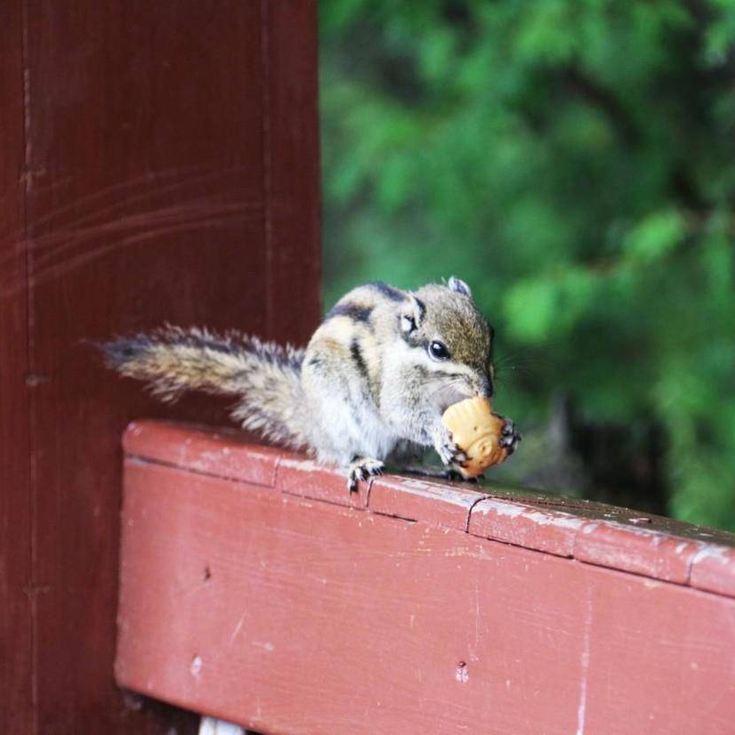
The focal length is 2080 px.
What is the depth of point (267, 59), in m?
0.749
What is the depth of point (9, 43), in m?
0.685
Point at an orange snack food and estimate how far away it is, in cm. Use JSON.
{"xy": [476, 434], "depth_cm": 71.9}
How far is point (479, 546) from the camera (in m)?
0.604
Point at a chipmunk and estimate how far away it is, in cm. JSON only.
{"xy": [341, 375], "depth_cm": 81.0}
